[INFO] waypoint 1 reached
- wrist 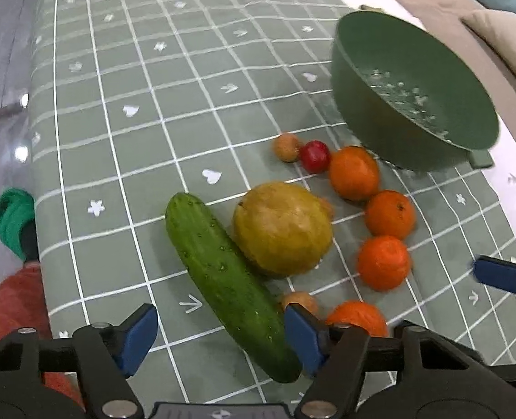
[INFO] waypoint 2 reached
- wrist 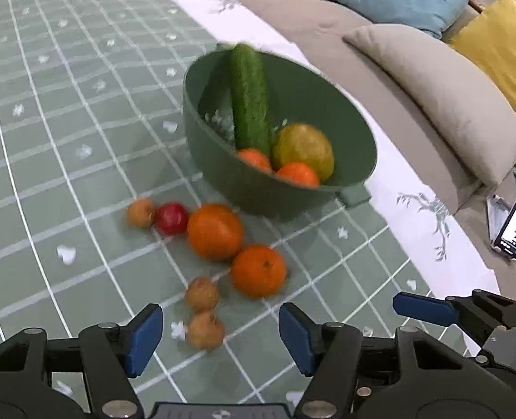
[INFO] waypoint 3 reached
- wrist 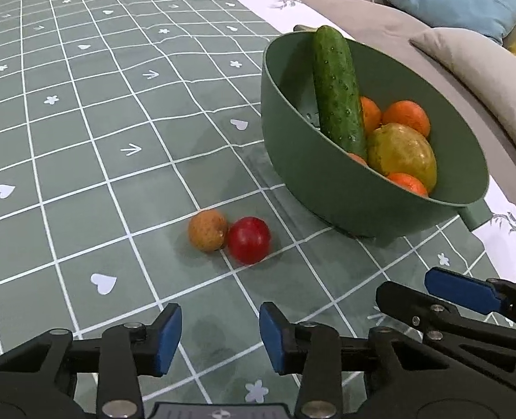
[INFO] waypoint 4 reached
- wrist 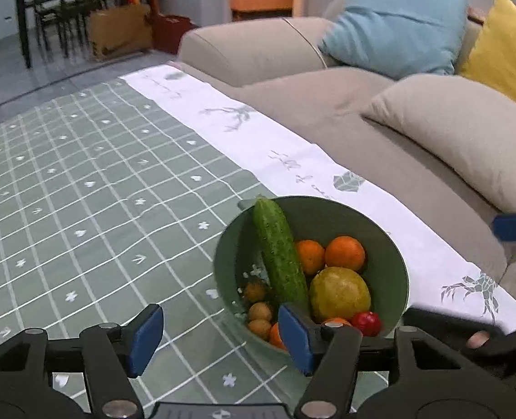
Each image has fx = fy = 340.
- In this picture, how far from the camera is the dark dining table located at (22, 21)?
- 203.0 cm
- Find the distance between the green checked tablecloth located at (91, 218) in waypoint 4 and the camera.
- 44.5 cm
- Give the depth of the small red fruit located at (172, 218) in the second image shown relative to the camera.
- 26.1 cm
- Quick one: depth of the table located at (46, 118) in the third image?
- 23.9 cm
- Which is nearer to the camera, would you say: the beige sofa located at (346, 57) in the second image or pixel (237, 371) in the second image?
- Pixel (237, 371) in the second image
